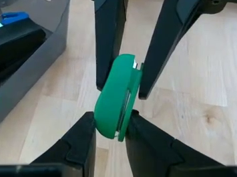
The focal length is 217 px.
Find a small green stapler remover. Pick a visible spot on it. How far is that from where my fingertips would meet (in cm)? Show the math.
Where the fingertips would meet: pixel (109, 119), depth ≈ 11.0 cm
Small green stapler remover: pixel (115, 95), depth ≈ 9.3 cm
Forward = object depth - fingertip depth = 9.3 - 11.0 = -1.7 cm
Right of the fingertips ≈ 0.1 cm
Down from the fingertips ≈ -1.3 cm
Total distance = √(forward² + right² + down²) = √((-1.7)² + 0.1² + (-1.3)²) = 2.1 cm
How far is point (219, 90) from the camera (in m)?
0.276
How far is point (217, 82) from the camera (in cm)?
28.3
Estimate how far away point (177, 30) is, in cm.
9.2
